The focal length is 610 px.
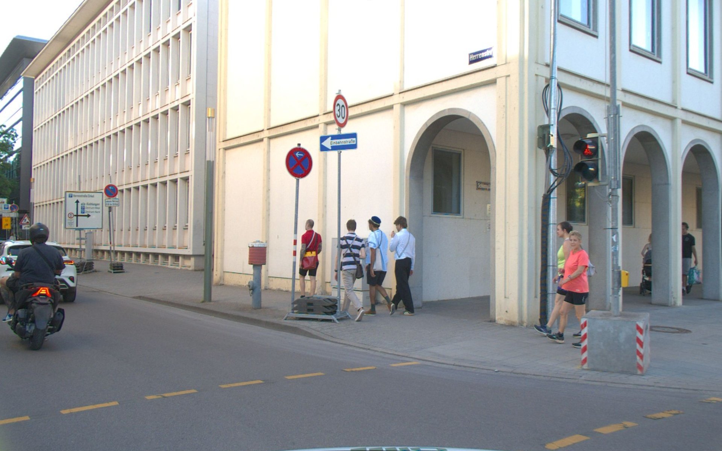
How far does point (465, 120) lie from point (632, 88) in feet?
11.4

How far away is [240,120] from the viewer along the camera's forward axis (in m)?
18.6

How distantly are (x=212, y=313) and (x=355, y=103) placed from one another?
18.1 feet

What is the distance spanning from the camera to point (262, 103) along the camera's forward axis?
57.8 feet

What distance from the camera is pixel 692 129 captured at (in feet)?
47.2

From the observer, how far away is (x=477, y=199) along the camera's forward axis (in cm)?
1462

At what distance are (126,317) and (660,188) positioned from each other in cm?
1198

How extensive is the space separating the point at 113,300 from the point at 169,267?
40.2ft

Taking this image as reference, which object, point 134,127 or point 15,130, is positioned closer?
point 134,127

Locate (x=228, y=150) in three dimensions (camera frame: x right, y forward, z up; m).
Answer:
(-4.37, 19.13, 2.13)

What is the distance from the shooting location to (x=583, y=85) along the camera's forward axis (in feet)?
37.1

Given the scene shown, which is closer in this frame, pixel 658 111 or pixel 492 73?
pixel 492 73

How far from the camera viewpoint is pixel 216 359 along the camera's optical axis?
307 inches

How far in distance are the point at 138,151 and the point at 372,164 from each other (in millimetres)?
22700

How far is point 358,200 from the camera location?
1396 cm

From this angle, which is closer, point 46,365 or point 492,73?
point 46,365

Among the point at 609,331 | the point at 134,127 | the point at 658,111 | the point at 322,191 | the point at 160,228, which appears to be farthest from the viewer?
the point at 134,127

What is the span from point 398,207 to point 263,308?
11.6 feet

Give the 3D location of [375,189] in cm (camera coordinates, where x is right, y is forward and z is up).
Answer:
(18, 1351, 69)

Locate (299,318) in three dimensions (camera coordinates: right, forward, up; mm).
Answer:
(-1257, 11329, -1722)

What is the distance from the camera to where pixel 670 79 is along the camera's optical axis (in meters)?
13.8

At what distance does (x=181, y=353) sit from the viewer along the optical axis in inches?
321

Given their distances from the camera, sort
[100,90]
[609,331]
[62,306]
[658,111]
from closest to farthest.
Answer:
[609,331] < [62,306] < [658,111] < [100,90]
